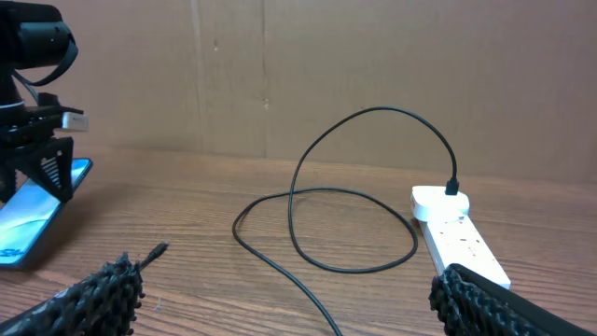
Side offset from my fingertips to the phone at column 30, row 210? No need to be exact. 32 cm to the left, approximately.
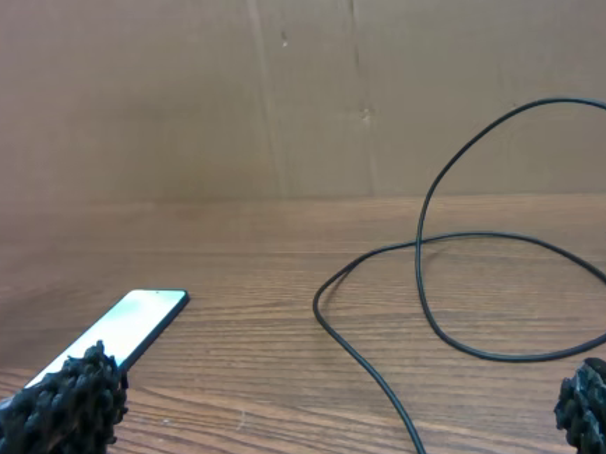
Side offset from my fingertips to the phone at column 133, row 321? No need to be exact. 22 cm to the left, approximately.
